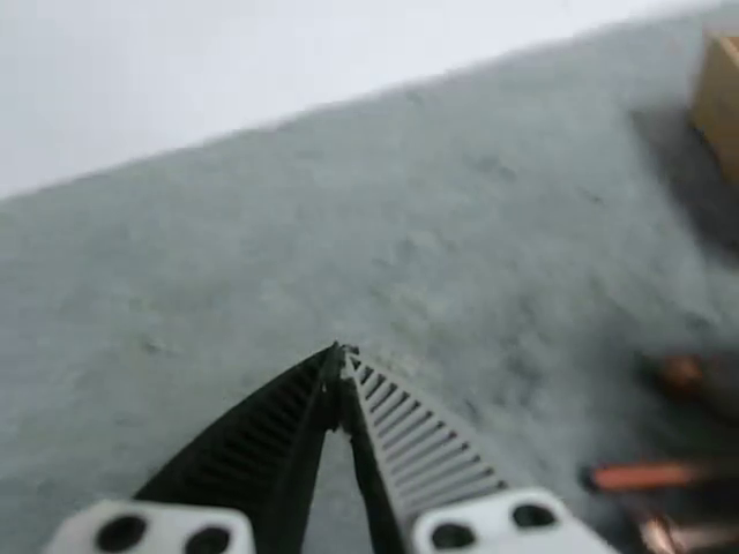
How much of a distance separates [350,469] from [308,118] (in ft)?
1.001

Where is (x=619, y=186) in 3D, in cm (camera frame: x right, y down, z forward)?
(13.7, -5.0, 28.7)

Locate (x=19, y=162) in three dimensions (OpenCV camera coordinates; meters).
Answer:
(-0.274, -0.091, 0.409)

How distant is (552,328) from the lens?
0.228 metres

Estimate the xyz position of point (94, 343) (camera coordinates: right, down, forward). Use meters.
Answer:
(-0.148, 0.035, 0.281)

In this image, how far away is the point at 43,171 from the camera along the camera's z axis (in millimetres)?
418

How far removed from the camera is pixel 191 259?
31.8cm

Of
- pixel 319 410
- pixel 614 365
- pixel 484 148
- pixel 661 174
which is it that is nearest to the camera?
pixel 319 410

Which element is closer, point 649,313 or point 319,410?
point 319,410

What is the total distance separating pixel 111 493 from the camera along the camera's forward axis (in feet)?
0.703

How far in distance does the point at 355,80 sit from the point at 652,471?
1.158 feet

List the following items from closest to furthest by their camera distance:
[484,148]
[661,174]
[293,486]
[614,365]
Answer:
[293,486] → [614,365] → [661,174] → [484,148]

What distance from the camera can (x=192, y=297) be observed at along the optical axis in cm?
29.2

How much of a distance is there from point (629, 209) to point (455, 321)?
115 mm

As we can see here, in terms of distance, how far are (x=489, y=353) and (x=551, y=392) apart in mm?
30

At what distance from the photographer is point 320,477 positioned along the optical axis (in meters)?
0.201

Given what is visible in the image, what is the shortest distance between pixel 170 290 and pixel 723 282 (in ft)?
0.914

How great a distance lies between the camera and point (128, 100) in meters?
0.398

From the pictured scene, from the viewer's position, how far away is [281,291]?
28.1 cm

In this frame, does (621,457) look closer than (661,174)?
Yes

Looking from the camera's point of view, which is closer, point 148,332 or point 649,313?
point 649,313

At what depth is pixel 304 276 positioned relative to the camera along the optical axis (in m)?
0.286
